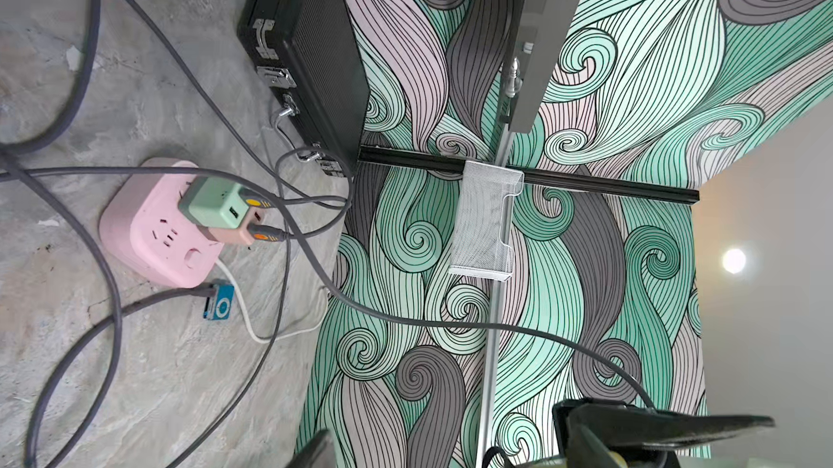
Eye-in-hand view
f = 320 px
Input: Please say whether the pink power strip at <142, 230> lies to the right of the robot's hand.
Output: nope
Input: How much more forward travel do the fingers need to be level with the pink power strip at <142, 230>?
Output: 18.2 cm
